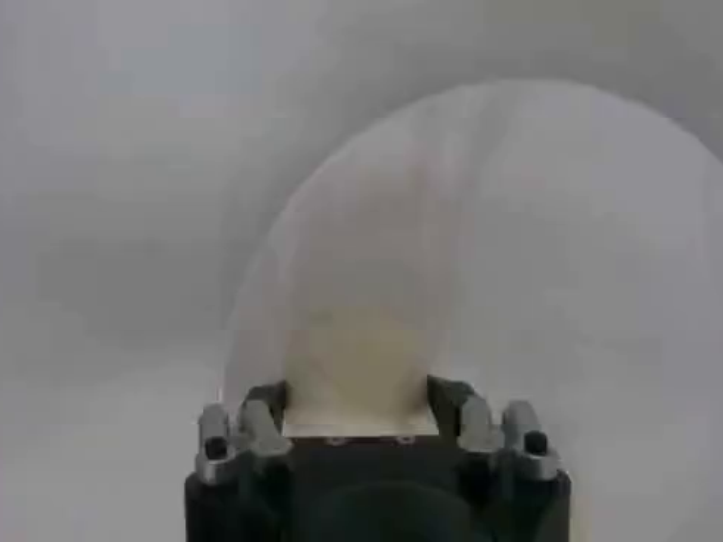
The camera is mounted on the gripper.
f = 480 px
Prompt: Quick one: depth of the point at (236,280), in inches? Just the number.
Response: 9.4

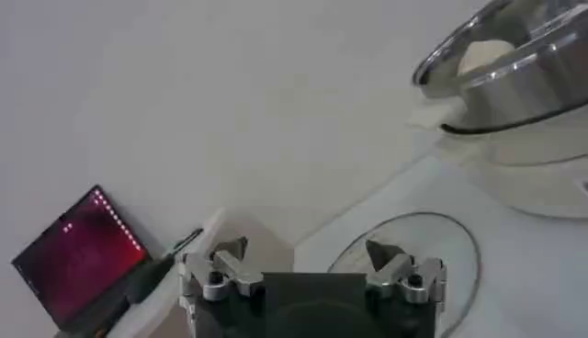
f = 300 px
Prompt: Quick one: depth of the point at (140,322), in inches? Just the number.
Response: 18.2

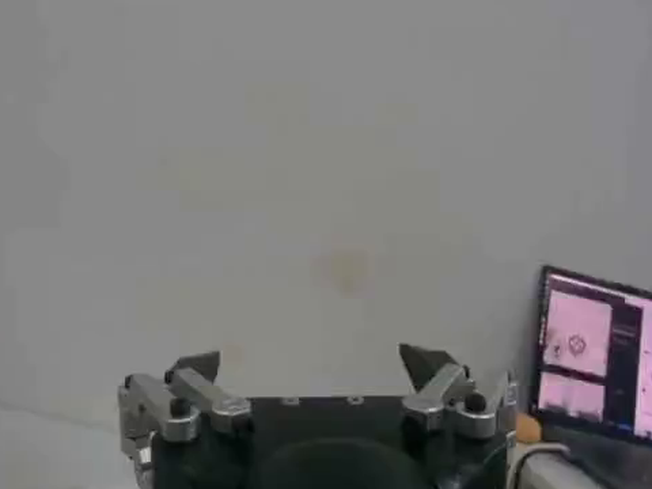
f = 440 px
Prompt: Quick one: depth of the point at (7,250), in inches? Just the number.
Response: 23.7

